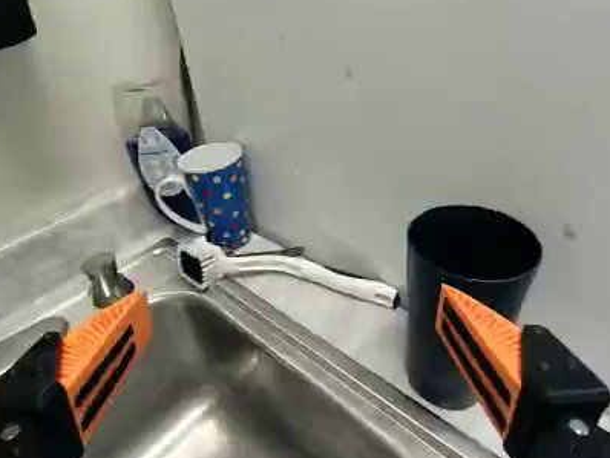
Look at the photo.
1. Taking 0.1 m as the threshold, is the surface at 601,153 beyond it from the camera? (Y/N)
Y
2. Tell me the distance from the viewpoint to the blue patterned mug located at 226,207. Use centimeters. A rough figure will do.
The camera sees the blue patterned mug located at 226,207 at a depth of 50 cm.
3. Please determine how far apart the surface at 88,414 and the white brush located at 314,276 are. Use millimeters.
Measured in 3D, the distance from the surface at 88,414 to the white brush located at 314,276 is 353 mm.
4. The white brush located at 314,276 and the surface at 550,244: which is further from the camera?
Measured from the camera, the farther of the white brush located at 314,276 and the surface at 550,244 is the white brush located at 314,276.
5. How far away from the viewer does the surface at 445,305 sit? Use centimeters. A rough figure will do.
The camera sees the surface at 445,305 at a depth of 18 cm.
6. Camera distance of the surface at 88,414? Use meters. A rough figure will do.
Along the camera's viewing axis, the surface at 88,414 is 0.13 m out.
